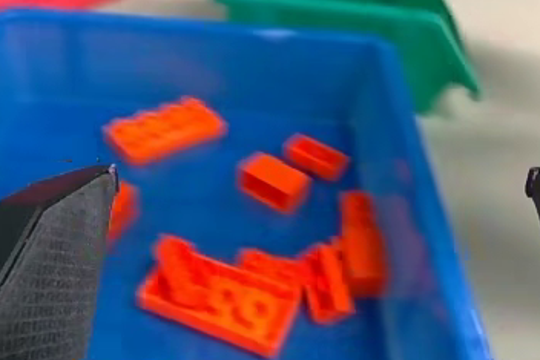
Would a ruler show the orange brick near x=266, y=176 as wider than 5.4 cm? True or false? false
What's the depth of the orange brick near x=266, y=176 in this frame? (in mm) 306 mm
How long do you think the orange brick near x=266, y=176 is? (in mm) 38 mm
